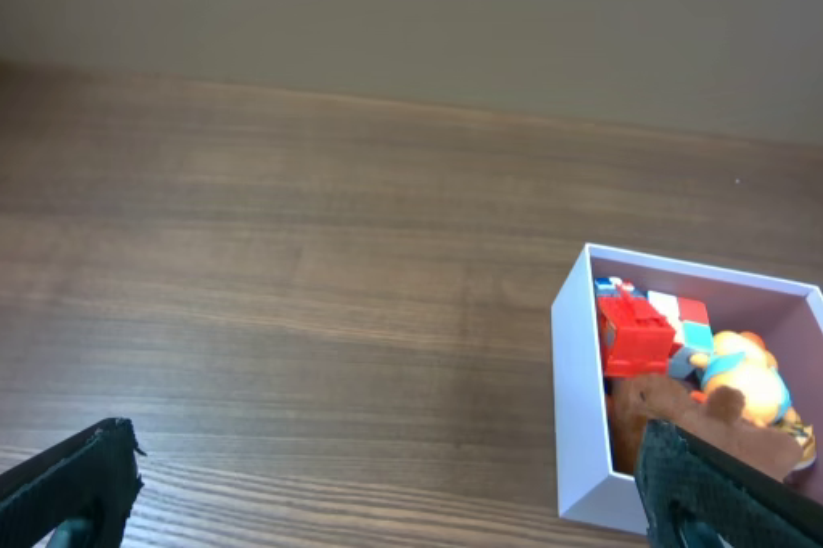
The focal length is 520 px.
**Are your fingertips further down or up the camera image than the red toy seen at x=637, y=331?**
Down

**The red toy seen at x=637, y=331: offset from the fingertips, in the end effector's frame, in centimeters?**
right 17.9, then down 13.9, then forward 24.3

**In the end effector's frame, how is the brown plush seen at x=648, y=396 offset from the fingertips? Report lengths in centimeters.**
right 18.2, then down 17.4, then forward 21.5

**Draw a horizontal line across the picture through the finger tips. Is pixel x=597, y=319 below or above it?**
Above

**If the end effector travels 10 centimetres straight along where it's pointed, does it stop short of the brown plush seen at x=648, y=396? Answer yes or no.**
Yes

